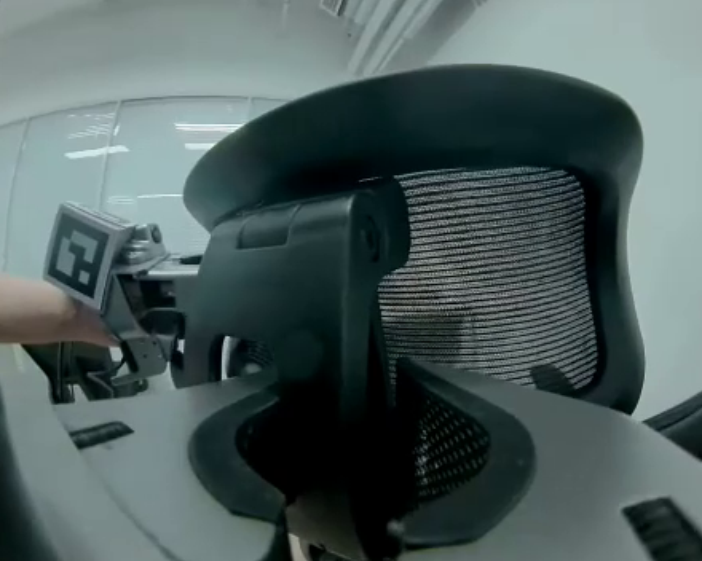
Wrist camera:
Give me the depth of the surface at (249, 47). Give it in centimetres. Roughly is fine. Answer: 133
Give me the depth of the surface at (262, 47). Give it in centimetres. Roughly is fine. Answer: 136
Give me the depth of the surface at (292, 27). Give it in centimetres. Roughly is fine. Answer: 138
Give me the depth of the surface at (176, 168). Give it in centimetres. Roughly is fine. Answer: 140
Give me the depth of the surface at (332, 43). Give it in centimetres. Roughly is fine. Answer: 153
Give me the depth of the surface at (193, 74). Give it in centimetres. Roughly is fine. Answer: 126
